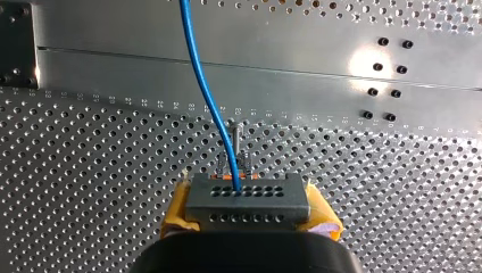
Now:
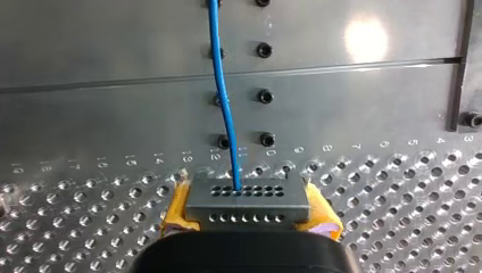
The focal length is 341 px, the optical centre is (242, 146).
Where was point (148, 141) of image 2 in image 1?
[327, 108]
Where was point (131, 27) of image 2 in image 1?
[338, 48]
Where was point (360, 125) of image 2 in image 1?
[441, 118]
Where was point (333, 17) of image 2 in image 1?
[440, 60]
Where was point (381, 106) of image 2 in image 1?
[453, 109]
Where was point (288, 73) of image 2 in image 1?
[410, 84]
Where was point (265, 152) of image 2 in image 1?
[387, 125]
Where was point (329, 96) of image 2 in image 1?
[428, 99]
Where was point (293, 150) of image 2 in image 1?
[402, 126]
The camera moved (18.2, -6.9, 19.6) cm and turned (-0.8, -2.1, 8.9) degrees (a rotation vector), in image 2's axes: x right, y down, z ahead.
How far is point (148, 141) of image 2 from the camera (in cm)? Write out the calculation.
Match in image 1: (327, 108)
Lens distortion: small
Corrected for the turn = (327, 108) rotated by (0.8, 2.1, -8.9) degrees = (333, 89)
Parallax in x = 333 - 148 = 185 px
Pixels from centre = 333 - 242 = 91 px
Depth = (focal length × move right - pixels from centre × move ahead) / parallax = (341 × 18.2 - 91 × 19.6) / 185 = (6206.2 - 1783.6) / 185 = 4422.6 / 185 = 23.9 cm
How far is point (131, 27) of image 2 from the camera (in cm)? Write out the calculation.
Match in image 1: (338, 48)
Lens distortion: small
Corrected for the turn = (338, 48) rotated by (0.8, 2.1, -8.9) degrees = (335, 27)
Parallax in x = 335 - 131 = 204 px
Pixels from centre = 335 - 242 = 93 px
Depth = (focal length × move right - pixels from centre × move ahead) / parallax = (341 × 18.2 - 93 × 19.6) / 204 = (6206.2 - 1822.8) / 204 = 4383.4 / 204 = 21.5 cm
